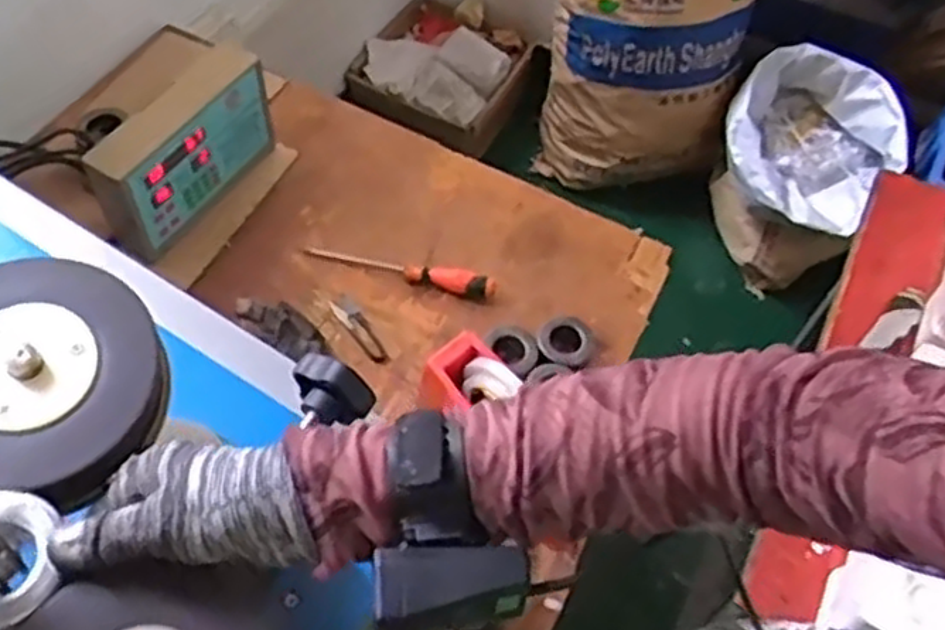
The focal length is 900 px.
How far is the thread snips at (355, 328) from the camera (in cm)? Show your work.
Edge pixels: (332, 300), (386, 362)
True span parallel to the image plane ≈ 9.2 cm
Span in the image = √((386 - 332)² + (362 - 300)²) = 82 px
Depth = focal length × true span / span in the image = 900 × 9.2 / 82 = 101.0 cm
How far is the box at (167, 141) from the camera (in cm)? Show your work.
Edge pixels: (107, 218), (262, 67)
True span parallel to the image plane ≈ 25.2 cm
Span in the image = √((262 - 107)² + (218 - 67)²) = 216 px
Depth = focal length × true span / span in the image = 900 × 25.2 / 216 = 105.0 cm
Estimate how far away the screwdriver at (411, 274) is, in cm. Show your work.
Edge pixels: (305, 248), (490, 298)
True span parallel to the image plane ≈ 22.1 cm
Span in the image = √((490 - 305)² + (298 - 248)²) = 192 px
Depth = focal length × true span / span in the image = 900 × 22.1 / 192 = 103.6 cm
